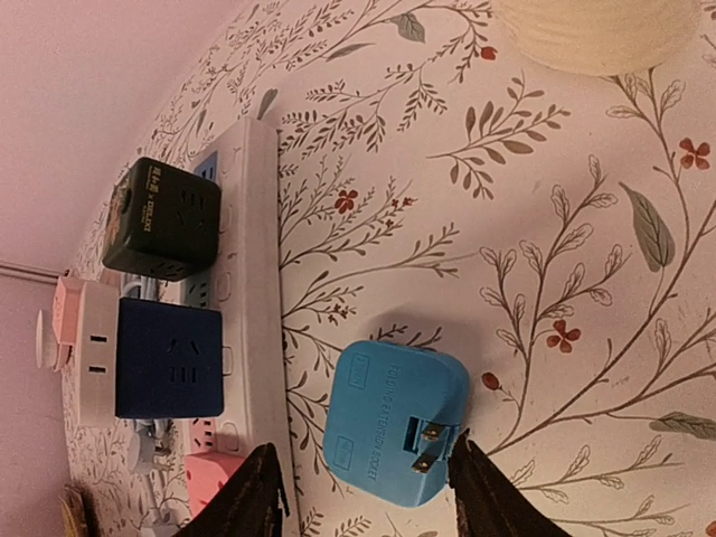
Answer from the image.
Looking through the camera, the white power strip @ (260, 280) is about 20.6 centimetres away.
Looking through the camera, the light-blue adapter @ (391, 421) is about 14.2 centimetres away.
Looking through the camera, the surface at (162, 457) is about 29.2 centimetres away.
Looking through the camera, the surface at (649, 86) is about 11.2 centimetres away.
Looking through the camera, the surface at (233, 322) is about 19.5 centimetres away.
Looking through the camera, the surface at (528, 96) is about 14.6 centimetres away.
